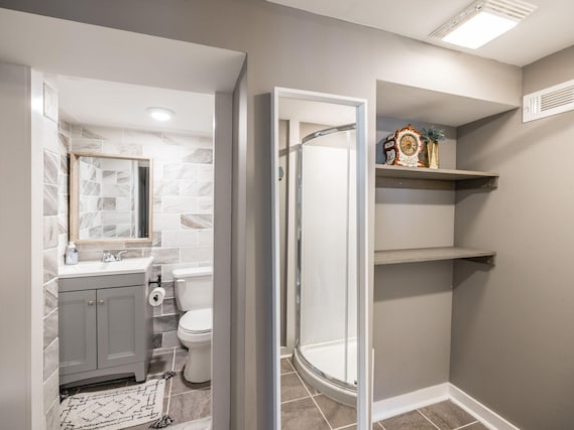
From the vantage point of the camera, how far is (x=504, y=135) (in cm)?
168

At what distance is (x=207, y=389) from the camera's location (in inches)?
82.9

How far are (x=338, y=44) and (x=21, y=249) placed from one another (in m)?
1.69

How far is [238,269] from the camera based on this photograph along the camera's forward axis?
125 cm

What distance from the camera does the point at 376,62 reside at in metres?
1.27

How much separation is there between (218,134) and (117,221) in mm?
1596

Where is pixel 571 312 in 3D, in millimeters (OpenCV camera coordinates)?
(1471, 506, 1379)

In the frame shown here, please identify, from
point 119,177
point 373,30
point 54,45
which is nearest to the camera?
point 54,45

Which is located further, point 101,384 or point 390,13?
point 101,384

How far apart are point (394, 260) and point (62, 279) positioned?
222cm

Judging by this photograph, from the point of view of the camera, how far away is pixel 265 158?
3.74 ft

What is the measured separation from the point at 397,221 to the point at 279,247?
1.04m

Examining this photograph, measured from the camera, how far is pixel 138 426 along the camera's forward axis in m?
1.72

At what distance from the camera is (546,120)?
1.47 metres

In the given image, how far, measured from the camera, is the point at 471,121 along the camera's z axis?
1.86 meters

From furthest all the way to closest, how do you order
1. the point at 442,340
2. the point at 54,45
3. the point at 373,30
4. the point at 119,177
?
1. the point at 119,177
2. the point at 442,340
3. the point at 373,30
4. the point at 54,45

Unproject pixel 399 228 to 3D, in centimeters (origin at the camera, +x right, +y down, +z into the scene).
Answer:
(77, 9, 184)

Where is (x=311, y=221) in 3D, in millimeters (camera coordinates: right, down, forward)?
(115, 29, 1275)

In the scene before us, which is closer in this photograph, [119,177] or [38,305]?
[38,305]

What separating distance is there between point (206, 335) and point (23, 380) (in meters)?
1.03

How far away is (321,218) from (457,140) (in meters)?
1.44

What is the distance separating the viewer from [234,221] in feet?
4.58

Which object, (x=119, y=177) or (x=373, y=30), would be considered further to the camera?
(x=119, y=177)
